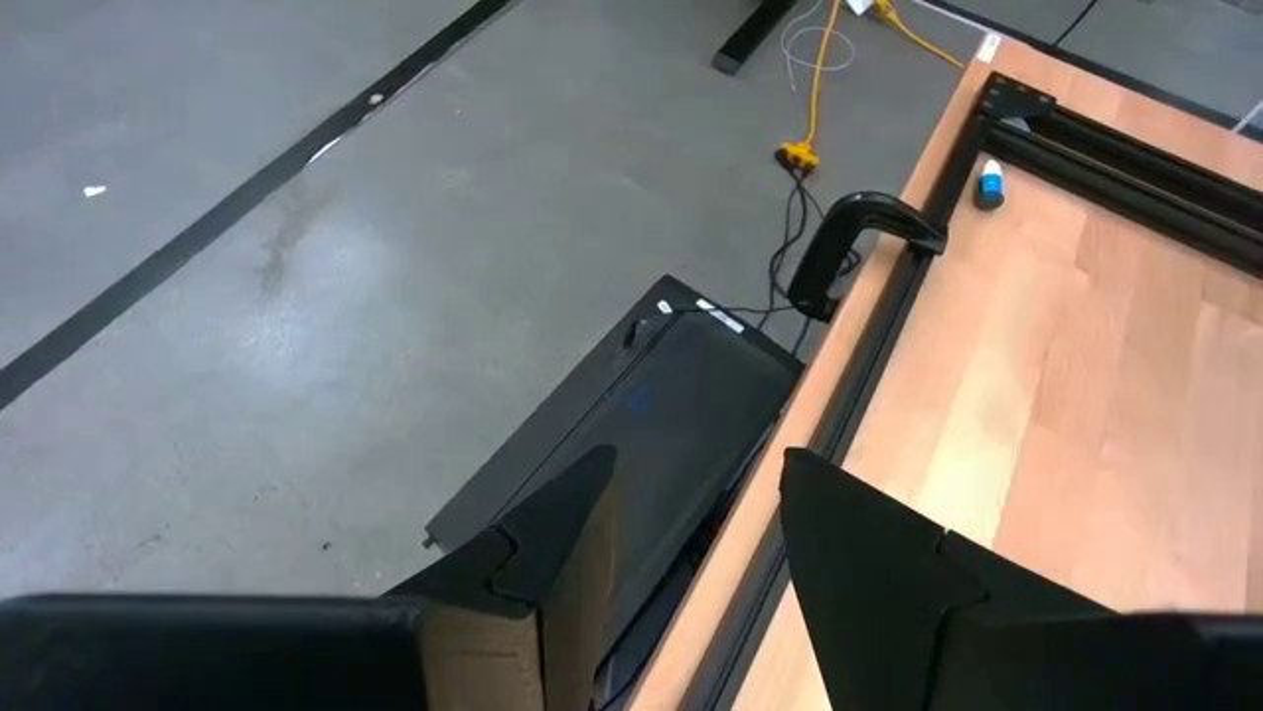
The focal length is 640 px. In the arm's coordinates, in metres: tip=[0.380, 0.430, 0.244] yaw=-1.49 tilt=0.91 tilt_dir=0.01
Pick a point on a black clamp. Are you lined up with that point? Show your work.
Black clamp: at (851, 234)
Where the gripper would land if it went straight down: (617, 660)
Gap right in the image: about 0.166 m
Gap up in the image: about 0.287 m
Image right, in the arm's axes = (cos(yaw), sin(yaw)) = (cos(-1.49), sin(-1.49)) = (0.081, -0.997)
Image up, in the arm's axes = (-sin(yaw), cos(yaw)) = (0.997, 0.081)
Move = gap right * image right + gap up * image up = 0.166 * (0.081, -0.997) + 0.287 * (0.997, 0.081) = (0.300, -0.142) m
New position = tip + move = (0.380, 0.430) + (0.300, -0.142) = (0.680, 0.288) m
Distance to move = sqrt(0.300^2 + (-0.142)^2) = 0.332 m
Lined up (within 0.02 m)? 0.332 >= 0.02, so no
